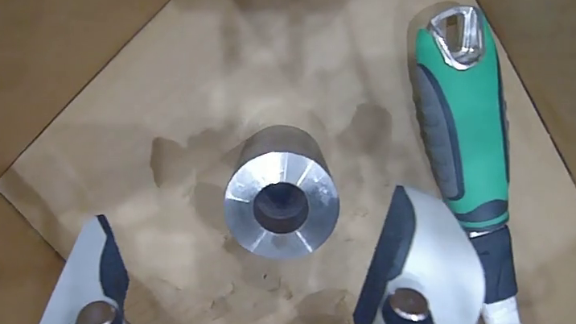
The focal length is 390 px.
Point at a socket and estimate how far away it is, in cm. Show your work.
Pixel: (281, 201)
Edges: (225, 194), (336, 188)
Size in the image = √((336 - 225)² + (194 - 188)²) = 111 px
Actual size ≈ 3.7 cm
Depth = focal length · actual size / size in the image = 390 · 3.7 / 111 = 13.0 cm
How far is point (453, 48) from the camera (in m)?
0.13
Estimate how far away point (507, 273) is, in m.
0.17
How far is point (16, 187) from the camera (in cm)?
18.7
